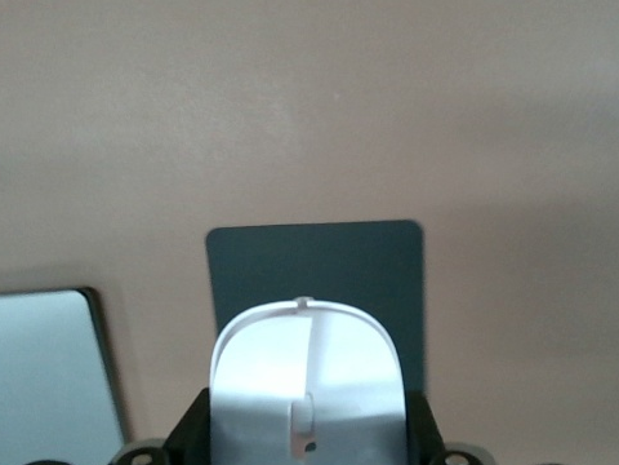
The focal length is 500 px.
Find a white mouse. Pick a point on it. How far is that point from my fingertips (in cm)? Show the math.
Where the fingertips would meet: at (311, 430), depth ≈ 16.4 cm
White mouse: at (308, 451), depth ≈ 13.3 cm
Ahead = object depth − fingertip depth = 13.3 − 16.4 = -3.1 cm
Right of the fingertips ≈ 0.1 cm
Down from the fingertips ≈ -0.6 cm
Straight-line distance = √(ahead² + right² + down²) = √((-3.1)² + 0.1² + (-0.6)²) = 3.2 cm
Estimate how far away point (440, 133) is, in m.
0.350
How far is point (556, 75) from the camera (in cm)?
33.6
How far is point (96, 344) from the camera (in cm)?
39.5
